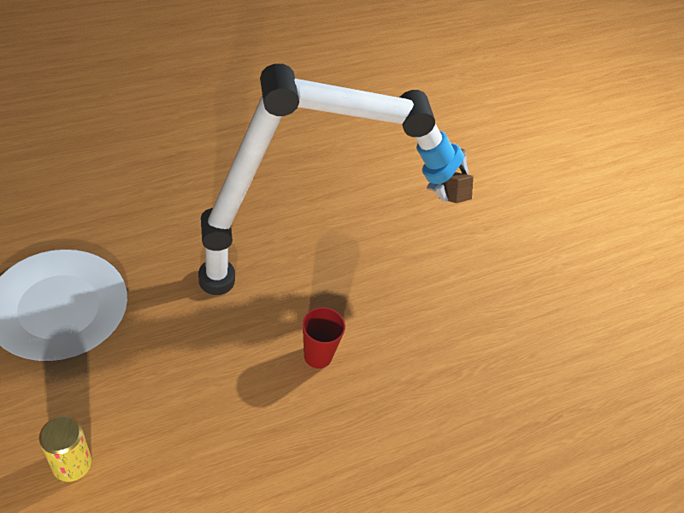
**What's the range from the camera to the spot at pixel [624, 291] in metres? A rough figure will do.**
1.7 meters.

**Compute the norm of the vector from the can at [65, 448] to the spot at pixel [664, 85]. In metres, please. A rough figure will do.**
1.9 meters.

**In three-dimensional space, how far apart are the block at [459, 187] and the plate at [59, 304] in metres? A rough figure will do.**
0.8 meters.

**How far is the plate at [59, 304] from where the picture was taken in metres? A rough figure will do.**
1.5 meters.

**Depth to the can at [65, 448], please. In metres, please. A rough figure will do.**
1.2 meters.

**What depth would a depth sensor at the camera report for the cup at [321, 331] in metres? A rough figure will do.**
1.5 meters.

